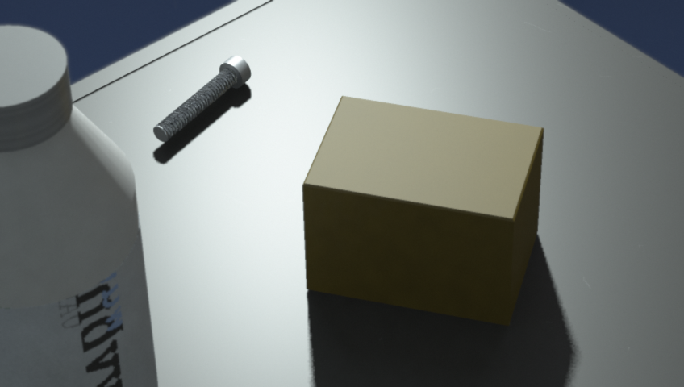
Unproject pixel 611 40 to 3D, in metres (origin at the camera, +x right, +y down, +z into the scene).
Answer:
(0.087, -0.050, 0.668)

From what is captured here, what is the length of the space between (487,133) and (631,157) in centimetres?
7.1

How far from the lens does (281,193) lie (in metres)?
0.615

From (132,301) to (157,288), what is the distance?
88 mm

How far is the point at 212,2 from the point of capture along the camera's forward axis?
3279 mm

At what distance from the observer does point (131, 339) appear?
0.503m

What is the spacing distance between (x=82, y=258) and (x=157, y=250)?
0.408ft

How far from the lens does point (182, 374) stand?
0.560 metres

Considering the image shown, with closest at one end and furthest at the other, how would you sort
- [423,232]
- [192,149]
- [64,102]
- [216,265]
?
[64,102] → [423,232] → [216,265] → [192,149]

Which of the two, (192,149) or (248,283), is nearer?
(248,283)

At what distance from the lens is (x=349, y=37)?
2.206 feet

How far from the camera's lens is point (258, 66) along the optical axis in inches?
26.05

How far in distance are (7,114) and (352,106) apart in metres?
0.149

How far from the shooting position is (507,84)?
65.2 cm

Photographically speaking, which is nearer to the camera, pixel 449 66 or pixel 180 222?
pixel 180 222

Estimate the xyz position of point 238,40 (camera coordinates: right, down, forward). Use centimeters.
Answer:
(-3.4, -5.0, 67.2)

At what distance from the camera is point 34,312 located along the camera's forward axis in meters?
0.477
